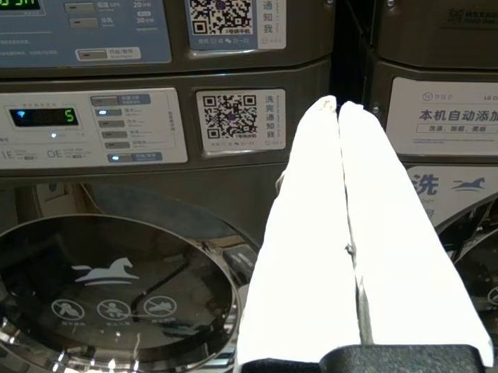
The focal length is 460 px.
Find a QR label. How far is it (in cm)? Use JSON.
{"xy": [240, 114], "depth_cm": 54.6}
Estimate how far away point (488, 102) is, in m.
0.54
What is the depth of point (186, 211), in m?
0.64
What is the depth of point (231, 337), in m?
0.83
